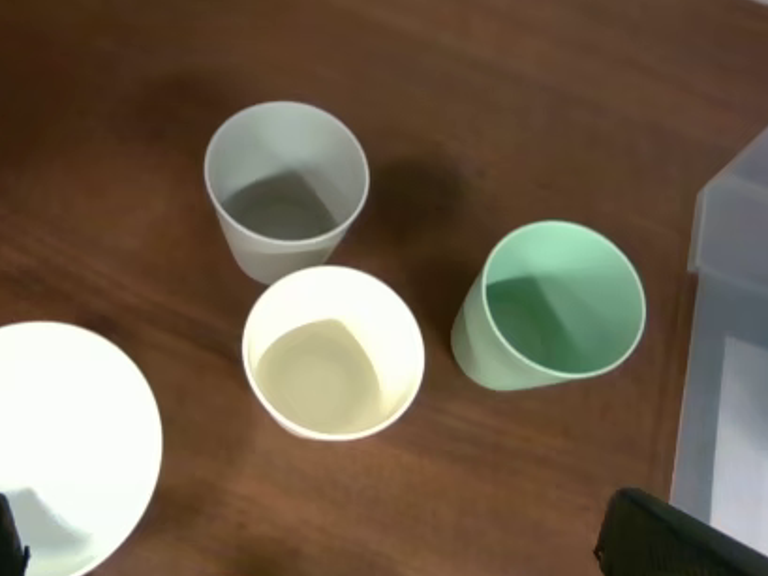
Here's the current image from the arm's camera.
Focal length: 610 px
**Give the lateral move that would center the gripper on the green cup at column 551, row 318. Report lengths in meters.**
Right by 0.134m.

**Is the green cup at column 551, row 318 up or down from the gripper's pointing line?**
Down.

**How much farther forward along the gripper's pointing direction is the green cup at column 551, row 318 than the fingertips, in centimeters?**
About 23.9cm.

